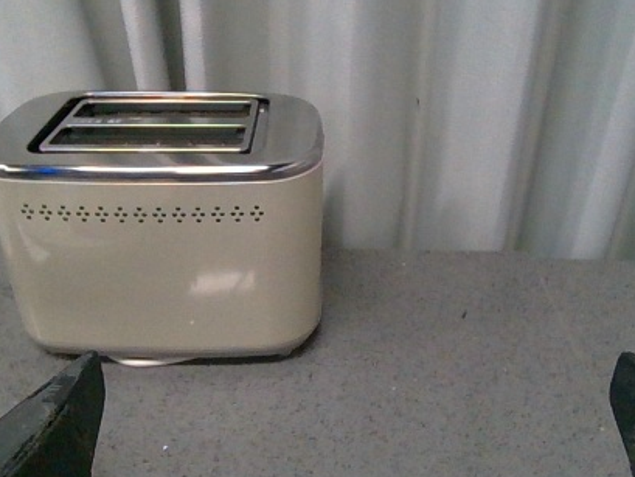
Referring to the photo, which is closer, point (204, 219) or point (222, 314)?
point (204, 219)

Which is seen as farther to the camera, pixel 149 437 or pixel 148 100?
pixel 148 100

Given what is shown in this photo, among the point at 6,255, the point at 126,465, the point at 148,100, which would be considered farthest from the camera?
the point at 148,100

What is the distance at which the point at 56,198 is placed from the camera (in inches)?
16.38

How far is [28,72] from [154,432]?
0.352 meters

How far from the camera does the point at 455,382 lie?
0.495 metres

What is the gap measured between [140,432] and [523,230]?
469 millimetres

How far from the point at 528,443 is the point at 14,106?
1.778 feet

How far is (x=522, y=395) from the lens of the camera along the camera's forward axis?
0.485 meters

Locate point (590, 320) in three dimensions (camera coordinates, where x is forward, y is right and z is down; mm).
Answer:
(567, 246, 74)

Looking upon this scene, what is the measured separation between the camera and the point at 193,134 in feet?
1.503

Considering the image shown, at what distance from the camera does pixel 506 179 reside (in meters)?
0.625

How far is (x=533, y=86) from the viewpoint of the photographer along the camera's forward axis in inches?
22.86

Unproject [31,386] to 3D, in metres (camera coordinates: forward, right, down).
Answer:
(0.484, -0.228, 0.118)

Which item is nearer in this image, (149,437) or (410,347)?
(149,437)

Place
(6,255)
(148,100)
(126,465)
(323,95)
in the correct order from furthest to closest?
(323,95)
(148,100)
(6,255)
(126,465)

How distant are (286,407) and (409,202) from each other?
0.308 m

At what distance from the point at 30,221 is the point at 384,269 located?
0.343 m

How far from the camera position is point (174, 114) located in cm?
49.5

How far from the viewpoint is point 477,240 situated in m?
0.671

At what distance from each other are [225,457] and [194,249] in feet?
0.480

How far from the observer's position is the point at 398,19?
58.3 centimetres

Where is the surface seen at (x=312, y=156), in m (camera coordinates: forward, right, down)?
(0.433, -0.004, -0.058)
